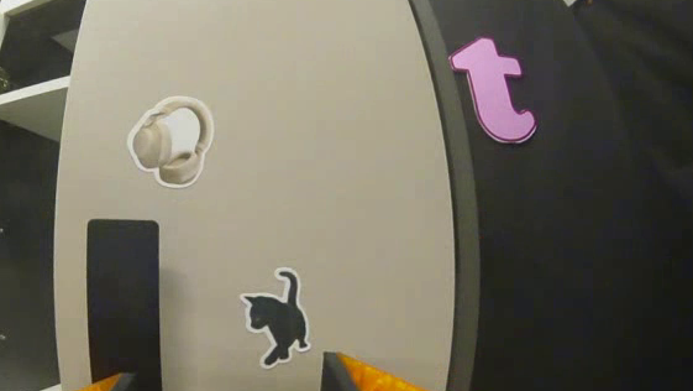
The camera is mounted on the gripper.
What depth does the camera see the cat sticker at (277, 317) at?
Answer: Roughly 21.5 cm
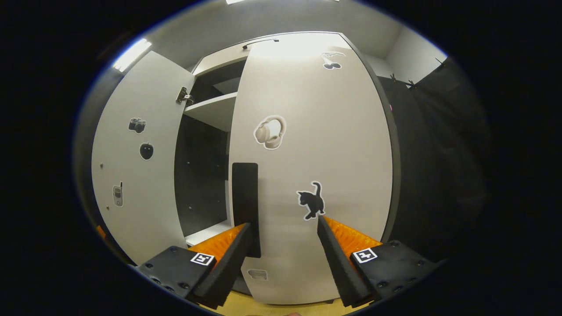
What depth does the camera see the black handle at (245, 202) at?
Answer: Roughly 14.9 cm
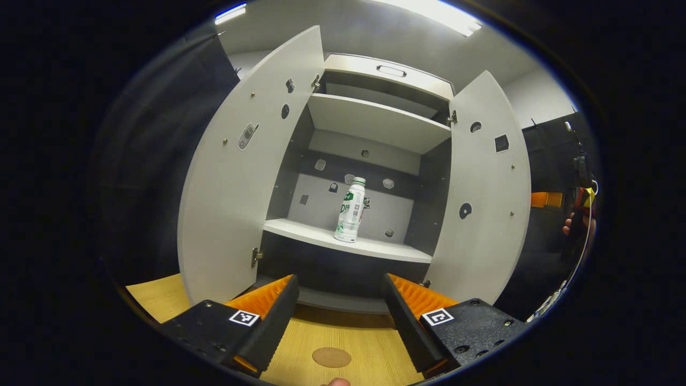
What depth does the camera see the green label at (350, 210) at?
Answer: Roughly 46.4 cm
